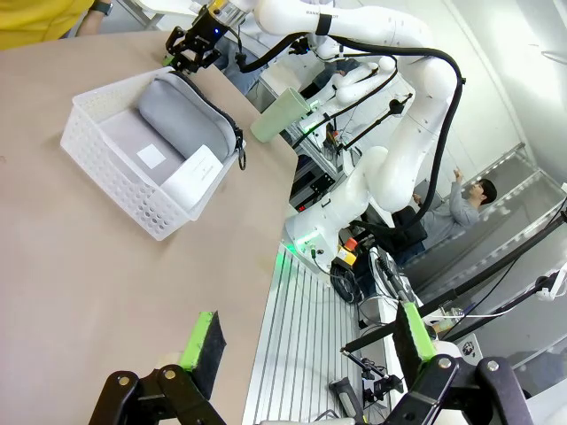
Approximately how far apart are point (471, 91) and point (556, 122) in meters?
0.828

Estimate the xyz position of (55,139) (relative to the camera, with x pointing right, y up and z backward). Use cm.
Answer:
(-31.0, 11.9, -33.2)

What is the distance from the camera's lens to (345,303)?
1092 millimetres

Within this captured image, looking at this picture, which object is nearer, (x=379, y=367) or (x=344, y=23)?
(x=344, y=23)

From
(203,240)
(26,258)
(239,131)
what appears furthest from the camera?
(239,131)

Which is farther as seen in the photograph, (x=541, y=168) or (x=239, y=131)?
(x=541, y=168)

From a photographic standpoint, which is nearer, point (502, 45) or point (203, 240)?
point (203, 240)

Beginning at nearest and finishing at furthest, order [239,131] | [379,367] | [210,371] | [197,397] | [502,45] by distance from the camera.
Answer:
1. [197,397]
2. [210,371]
3. [239,131]
4. [379,367]
5. [502,45]

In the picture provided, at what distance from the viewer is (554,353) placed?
5.505ft

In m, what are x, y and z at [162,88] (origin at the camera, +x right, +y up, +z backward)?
(-0.215, 0.238, -0.475)

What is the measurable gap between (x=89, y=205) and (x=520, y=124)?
3.182 metres

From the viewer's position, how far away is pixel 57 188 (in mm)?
307

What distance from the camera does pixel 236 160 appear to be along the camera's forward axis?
714mm

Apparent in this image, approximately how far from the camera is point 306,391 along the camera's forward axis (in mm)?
664

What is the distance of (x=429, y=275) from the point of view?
9.054ft

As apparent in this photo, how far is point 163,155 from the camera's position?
0.510 meters

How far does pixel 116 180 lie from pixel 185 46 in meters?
0.428

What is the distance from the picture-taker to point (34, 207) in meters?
0.270

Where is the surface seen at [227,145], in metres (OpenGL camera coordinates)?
(-0.105, 0.140, -0.518)

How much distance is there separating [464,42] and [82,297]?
2.928 meters

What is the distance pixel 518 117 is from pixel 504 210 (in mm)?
868

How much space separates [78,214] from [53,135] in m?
0.128

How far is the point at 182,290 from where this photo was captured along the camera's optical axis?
1.283 feet
